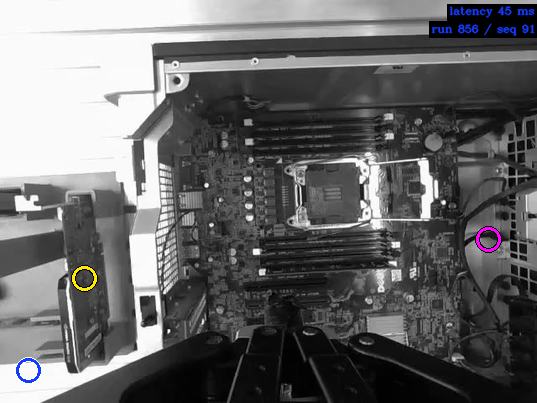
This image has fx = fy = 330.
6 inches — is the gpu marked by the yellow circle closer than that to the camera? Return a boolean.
false
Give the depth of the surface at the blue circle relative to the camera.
about 14.7 inches
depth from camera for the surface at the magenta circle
about 15.0 inches
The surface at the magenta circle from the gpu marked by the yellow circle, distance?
about 17.3 inches
